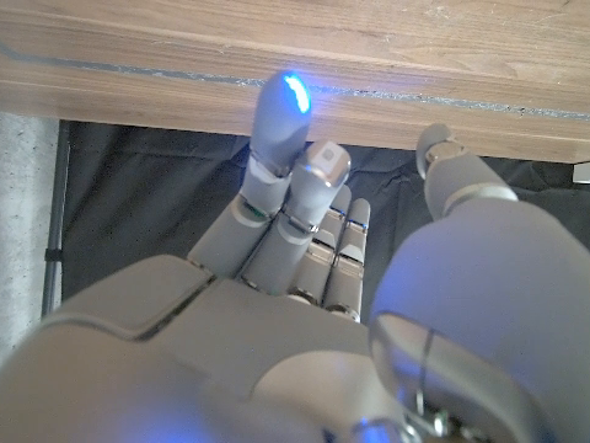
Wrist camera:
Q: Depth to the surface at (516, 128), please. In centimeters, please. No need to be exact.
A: 46 centimeters
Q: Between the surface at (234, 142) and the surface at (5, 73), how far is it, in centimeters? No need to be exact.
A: 35 centimeters
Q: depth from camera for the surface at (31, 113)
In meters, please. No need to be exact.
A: 0.58 meters
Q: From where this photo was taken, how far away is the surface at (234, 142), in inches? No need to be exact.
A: 26 inches
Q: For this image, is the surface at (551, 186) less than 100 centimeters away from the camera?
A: yes
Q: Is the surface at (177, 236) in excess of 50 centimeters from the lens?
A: yes
